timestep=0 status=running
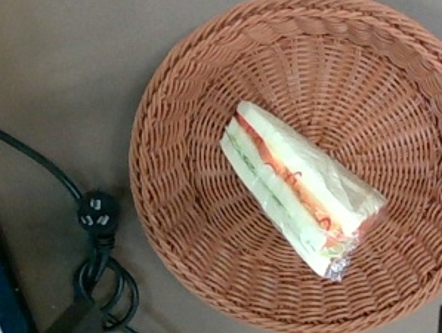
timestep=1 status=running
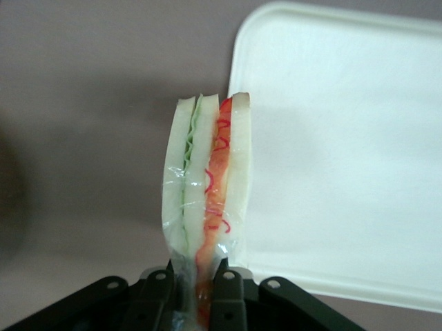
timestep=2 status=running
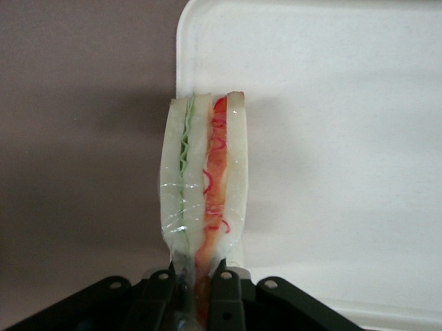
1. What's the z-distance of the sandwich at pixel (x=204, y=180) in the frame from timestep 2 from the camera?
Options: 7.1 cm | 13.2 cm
13.2 cm
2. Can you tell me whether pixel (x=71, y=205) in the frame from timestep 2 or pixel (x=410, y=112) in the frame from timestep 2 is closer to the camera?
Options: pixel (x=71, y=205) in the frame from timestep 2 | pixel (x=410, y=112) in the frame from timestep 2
pixel (x=410, y=112) in the frame from timestep 2
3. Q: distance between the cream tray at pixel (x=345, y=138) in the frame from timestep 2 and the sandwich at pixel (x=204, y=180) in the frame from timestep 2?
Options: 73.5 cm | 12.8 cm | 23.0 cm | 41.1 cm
12.8 cm
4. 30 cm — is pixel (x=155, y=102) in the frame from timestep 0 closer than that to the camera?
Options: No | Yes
No
